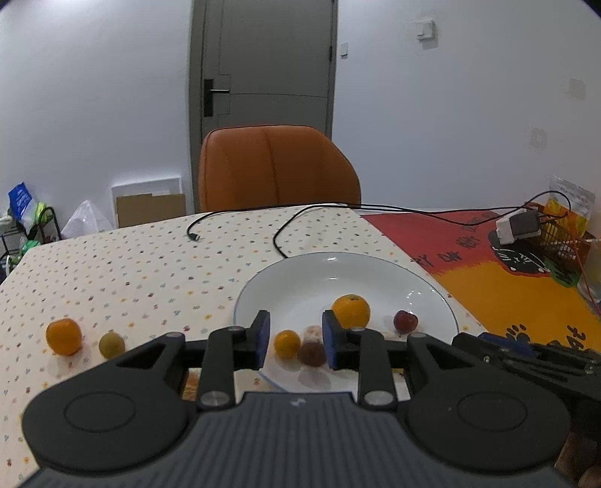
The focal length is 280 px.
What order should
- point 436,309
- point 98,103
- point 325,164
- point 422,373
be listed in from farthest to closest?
1. point 98,103
2. point 325,164
3. point 436,309
4. point 422,373

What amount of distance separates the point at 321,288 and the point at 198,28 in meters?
1.66

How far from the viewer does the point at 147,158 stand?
1.43 m

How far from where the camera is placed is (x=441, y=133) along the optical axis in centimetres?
87.4

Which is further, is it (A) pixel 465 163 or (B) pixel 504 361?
(A) pixel 465 163

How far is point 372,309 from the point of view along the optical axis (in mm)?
293

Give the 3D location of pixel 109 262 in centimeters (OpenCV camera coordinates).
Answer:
(-28.9, 1.8, 35.8)

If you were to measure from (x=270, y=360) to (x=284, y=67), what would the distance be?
1.70 meters

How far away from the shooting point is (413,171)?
42.42 inches

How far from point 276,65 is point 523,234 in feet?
5.13

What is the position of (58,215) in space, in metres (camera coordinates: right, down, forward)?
(-1.573, -0.232, 1.326)

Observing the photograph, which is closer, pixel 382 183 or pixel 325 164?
pixel 325 164

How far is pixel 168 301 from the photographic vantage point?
297 mm

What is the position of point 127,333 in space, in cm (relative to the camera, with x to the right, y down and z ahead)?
(-18.0, 8.8, 24.6)

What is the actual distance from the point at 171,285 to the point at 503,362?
0.34 m

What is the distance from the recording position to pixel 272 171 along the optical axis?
2.343ft

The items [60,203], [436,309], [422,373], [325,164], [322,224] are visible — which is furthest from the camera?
[60,203]

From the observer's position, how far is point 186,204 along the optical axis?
5.375 ft

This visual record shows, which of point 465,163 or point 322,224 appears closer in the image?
point 322,224

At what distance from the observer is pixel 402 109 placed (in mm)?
1050

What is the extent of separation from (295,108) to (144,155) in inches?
38.01

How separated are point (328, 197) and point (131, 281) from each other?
580 millimetres

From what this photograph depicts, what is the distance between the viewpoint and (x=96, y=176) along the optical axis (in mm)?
1343
